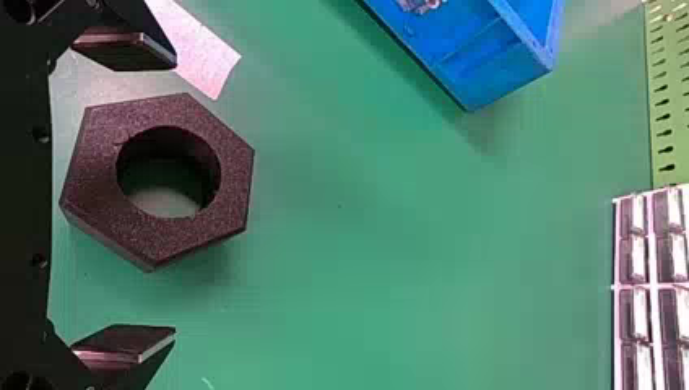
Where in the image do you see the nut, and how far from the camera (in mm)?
(90, 153), 163 mm

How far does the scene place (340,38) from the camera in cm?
34.4

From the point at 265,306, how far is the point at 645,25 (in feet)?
4.332

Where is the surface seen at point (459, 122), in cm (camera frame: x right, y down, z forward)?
(13.3, -8.9, 41.4)

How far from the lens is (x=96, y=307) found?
0.192 m

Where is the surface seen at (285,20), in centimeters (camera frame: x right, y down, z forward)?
(-5.4, -15.9, 31.2)

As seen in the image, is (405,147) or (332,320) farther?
(405,147)

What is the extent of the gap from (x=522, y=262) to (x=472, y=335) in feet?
0.421

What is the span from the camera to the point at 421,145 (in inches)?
14.57

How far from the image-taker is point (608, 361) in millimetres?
469

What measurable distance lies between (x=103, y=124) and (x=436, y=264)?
11.31 inches

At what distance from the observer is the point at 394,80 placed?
37.1cm

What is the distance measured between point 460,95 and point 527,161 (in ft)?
0.513

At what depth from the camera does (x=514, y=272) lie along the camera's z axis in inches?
16.00

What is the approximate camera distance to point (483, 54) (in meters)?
0.353

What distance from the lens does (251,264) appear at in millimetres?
245

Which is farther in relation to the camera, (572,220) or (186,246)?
(572,220)

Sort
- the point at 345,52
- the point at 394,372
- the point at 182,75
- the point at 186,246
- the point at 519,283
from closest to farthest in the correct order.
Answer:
the point at 186,246 → the point at 182,75 → the point at 394,372 → the point at 345,52 → the point at 519,283
